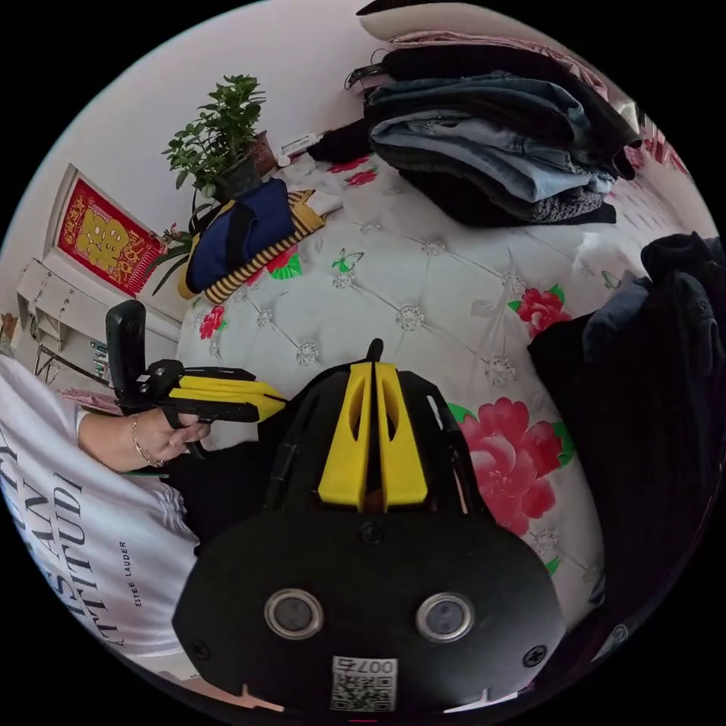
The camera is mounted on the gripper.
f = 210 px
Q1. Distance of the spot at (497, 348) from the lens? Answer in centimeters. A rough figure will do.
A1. about 20 centimeters

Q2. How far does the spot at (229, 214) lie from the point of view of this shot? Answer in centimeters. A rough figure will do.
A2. about 32 centimeters

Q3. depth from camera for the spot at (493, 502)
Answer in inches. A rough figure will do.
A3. about 6 inches

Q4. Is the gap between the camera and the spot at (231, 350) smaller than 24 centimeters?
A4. no

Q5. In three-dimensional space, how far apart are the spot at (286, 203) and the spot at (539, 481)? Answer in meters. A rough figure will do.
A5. about 0.57 meters

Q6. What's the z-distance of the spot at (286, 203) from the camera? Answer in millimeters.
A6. about 320 millimeters

